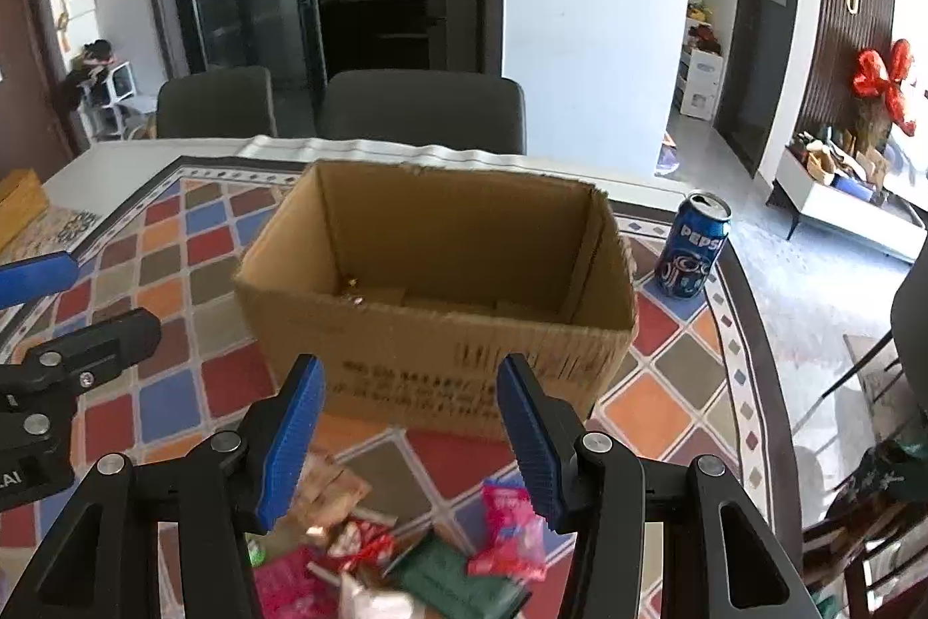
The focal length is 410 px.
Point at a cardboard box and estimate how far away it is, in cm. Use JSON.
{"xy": [439, 299], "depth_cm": 39.4}
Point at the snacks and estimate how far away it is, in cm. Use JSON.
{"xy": [405, 559], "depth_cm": 20.9}
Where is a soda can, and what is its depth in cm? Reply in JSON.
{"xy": [693, 247], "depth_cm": 34.2}
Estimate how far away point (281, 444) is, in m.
0.078
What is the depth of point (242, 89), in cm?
83.8
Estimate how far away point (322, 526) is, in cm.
22.4
